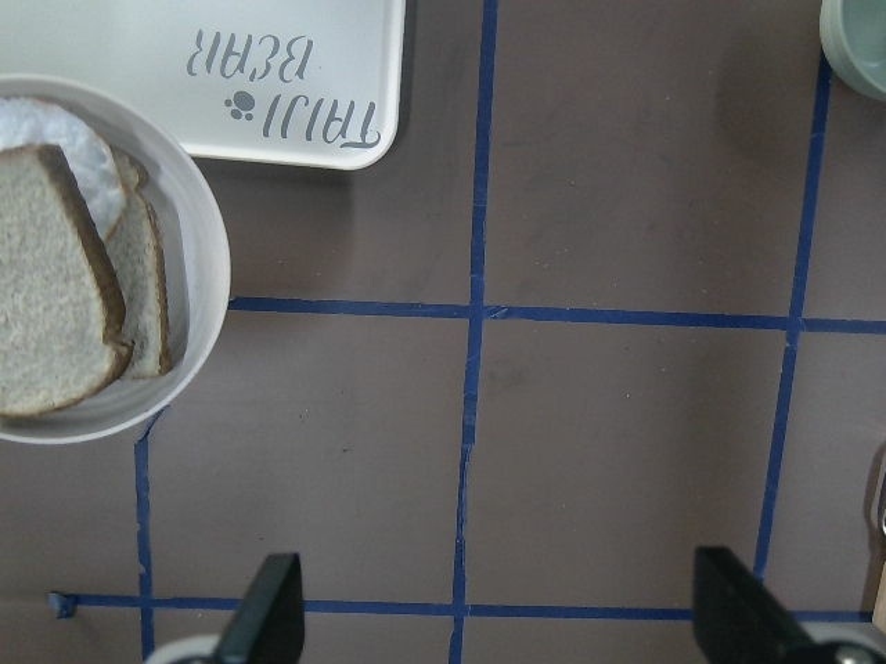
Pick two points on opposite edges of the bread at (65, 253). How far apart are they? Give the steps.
True size ~ 12.3 cm
Edge pixels: (65, 159), (65, 406)
Size in the image = 406 - 159 = 247 px
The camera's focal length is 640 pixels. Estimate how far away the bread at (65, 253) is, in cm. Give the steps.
Distance = focal length * true size / size in the image = 640 * 12.3 / 247 = 31.9 cm
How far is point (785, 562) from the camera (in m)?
0.51
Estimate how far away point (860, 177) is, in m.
0.46
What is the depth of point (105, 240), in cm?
33.3
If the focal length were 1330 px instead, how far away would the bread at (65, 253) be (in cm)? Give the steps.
Distance = focal length * true size / size in the image = 1330 * 12.3 / 247 = 66.2 cm
